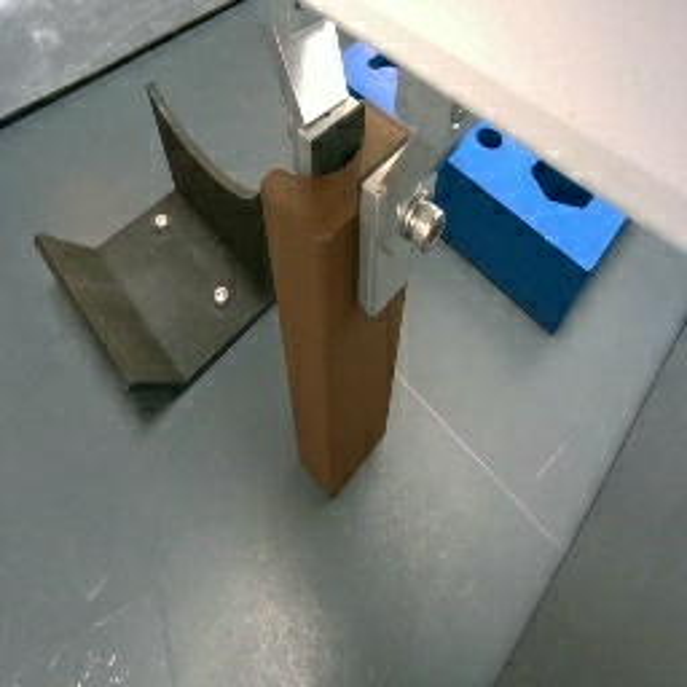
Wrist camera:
the point at (336, 460) z distance from camera	21cm
the point at (403, 355) z distance from camera	28cm
the point at (562, 505) z distance from camera	24cm
the point at (460, 567) z distance from camera	22cm
the point at (640, 597) z distance from camera	18cm
the point at (111, 84) z distance from camera	41cm
